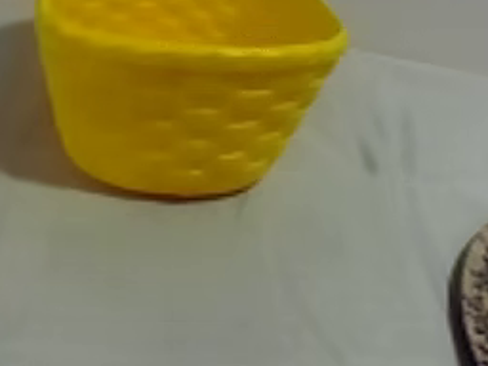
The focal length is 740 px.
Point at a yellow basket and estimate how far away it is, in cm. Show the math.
Position in the image: (210, 101)
Edge pixels: (42, 51), (332, 66)
Size in the image = sqrt((332 - 42)**2 + (66 - 51)**2) = 290 px
Actual size ~ 16.9 cm
Distance = focal length * actual size / size in the image = 740 * 16.9 / 290 = 43.1 cm
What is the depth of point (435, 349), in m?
0.40
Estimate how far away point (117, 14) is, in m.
0.59
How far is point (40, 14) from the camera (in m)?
0.40
